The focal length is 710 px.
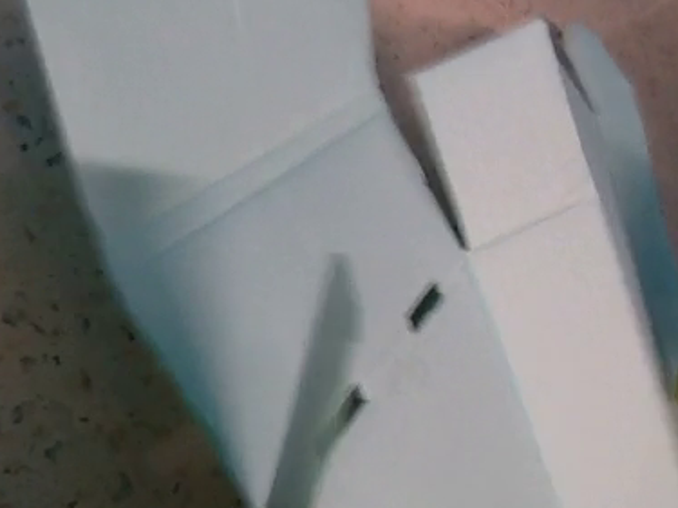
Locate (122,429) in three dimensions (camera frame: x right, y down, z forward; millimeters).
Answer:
(-38, 31, 118)

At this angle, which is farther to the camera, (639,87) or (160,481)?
(639,87)

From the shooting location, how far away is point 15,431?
0.342 feet

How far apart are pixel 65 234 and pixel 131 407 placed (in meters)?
0.033

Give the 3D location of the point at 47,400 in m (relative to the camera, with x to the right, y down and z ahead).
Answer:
(-0.048, 0.024, 0.110)

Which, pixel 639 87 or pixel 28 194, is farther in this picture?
pixel 639 87

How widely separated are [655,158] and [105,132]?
1.038 ft

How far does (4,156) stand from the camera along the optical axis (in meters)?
0.115

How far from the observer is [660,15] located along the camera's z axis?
43.0 centimetres

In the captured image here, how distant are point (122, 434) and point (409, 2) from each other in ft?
0.538

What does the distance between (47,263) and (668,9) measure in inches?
16.85

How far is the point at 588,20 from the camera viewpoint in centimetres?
34.0

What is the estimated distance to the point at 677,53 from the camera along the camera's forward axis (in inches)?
17.10

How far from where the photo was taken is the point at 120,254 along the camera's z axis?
11.4 cm

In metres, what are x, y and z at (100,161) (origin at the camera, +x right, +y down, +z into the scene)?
(-0.038, -0.015, 0.111)

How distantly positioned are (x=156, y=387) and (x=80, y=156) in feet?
0.144

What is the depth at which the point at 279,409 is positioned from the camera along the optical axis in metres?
0.124

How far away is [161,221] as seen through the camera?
11.8cm

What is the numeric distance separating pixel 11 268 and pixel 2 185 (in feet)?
0.047

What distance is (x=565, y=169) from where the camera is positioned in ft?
0.591
